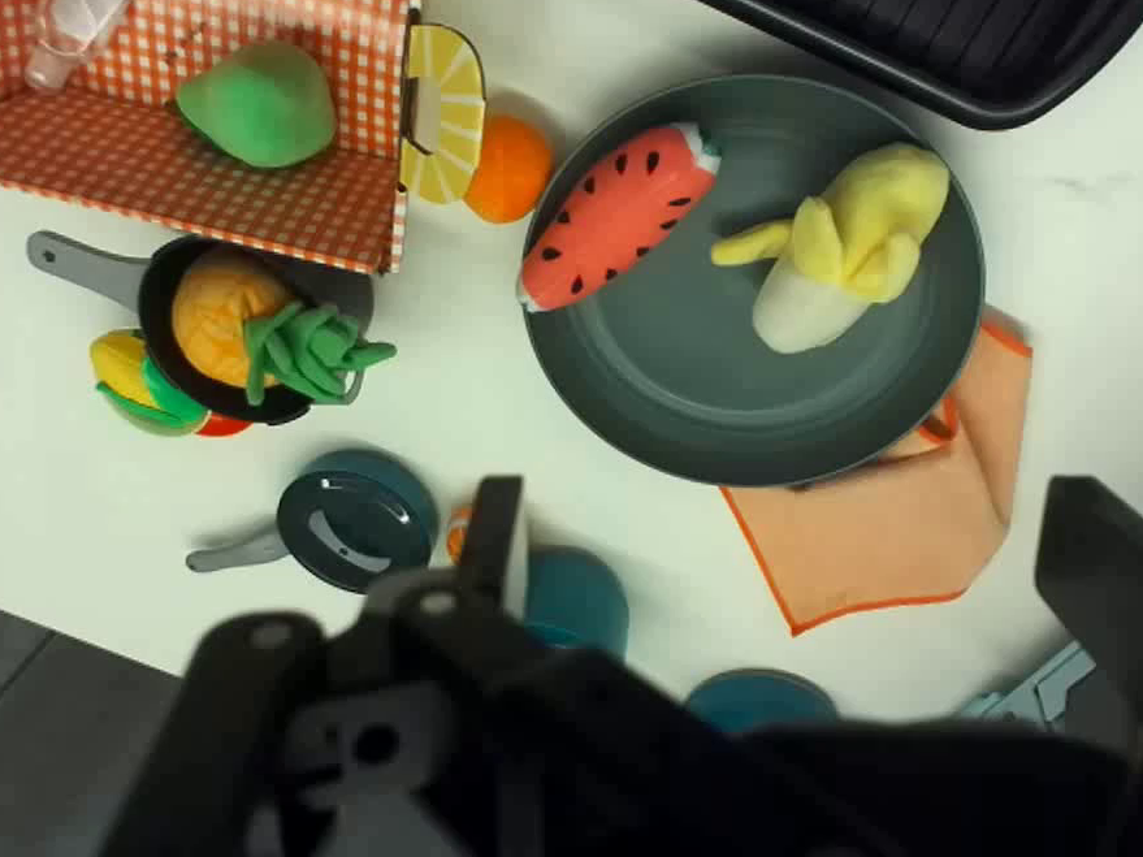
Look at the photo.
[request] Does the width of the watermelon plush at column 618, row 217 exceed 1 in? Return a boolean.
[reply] True
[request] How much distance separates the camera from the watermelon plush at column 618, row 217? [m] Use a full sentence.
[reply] The watermelon plush at column 618, row 217 lies at roughly 0.498 m from the camera.
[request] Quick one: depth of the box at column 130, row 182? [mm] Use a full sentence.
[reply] The camera sees the box at column 130, row 182 at a depth of 498 mm.
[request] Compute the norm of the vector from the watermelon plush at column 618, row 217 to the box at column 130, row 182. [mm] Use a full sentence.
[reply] distance from the watermelon plush at column 618, row 217 to the box at column 130, row 182 is roughly 255 mm
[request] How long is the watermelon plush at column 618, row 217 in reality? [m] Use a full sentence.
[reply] Along its longest axis, the watermelon plush at column 618, row 217 measures 0.125 m.
